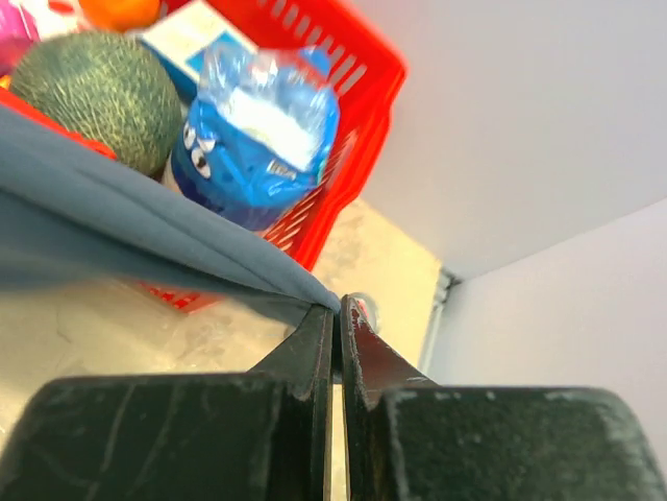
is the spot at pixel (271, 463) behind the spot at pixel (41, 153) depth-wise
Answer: No
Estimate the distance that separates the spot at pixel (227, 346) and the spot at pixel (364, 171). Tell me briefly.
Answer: Straight line: 10.3 inches.
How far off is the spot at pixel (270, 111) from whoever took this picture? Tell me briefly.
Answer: About 11.5 inches.
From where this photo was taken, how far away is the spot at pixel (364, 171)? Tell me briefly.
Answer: The camera is 13.6 inches from the spot at pixel (364, 171).
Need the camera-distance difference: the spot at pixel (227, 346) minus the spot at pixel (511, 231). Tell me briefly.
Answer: My estimate is -5.7 inches.
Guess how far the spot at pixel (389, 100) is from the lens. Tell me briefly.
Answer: 15.7 inches from the camera.
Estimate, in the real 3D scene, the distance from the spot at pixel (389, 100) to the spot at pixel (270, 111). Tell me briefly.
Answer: roughly 6.1 inches
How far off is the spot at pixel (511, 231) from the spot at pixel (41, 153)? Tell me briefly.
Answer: 23.1 inches
